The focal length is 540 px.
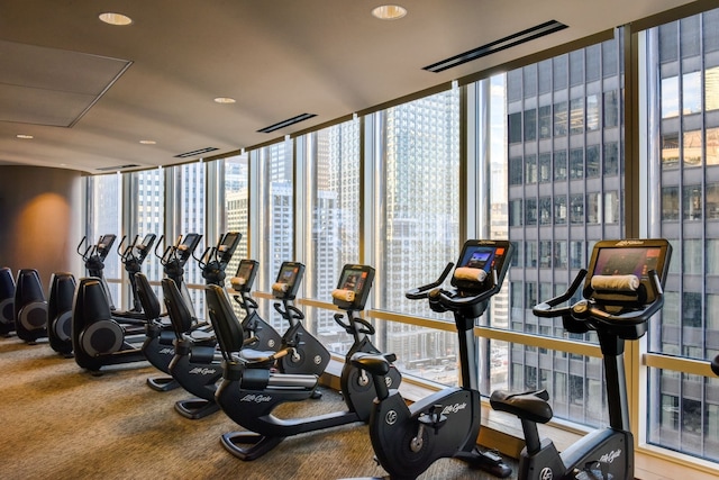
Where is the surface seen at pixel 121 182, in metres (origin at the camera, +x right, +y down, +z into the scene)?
(-4.58, -1.10, 10.32)

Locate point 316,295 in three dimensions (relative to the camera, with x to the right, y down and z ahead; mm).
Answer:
(-532, 677, 6586)

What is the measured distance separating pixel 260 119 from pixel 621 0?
151 inches

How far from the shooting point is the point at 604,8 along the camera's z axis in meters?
3.02

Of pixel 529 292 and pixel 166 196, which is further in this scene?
pixel 166 196

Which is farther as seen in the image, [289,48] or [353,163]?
[353,163]

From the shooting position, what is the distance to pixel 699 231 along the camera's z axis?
3.11 m

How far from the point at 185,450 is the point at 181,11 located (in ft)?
9.30

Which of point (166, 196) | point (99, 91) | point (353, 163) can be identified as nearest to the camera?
point (99, 91)

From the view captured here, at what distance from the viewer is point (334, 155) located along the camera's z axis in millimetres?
6441

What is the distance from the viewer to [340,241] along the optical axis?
6.33m

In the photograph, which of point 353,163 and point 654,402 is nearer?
point 654,402

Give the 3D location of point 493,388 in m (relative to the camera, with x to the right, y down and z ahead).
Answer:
(1.11, 1.23, 4.45)

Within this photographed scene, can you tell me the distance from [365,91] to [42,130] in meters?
4.30

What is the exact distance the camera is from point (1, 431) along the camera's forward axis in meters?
4.10

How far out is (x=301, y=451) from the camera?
3.68m

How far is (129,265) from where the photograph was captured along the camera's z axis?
7.45 meters

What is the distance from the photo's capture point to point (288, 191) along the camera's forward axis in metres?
7.21

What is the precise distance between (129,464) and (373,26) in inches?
125

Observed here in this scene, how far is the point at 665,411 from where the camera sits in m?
3.28

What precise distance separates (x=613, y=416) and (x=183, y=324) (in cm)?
322

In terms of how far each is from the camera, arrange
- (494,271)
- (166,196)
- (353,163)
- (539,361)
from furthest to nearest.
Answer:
(166,196) > (353,163) > (539,361) > (494,271)

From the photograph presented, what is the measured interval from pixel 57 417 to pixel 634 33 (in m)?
5.10
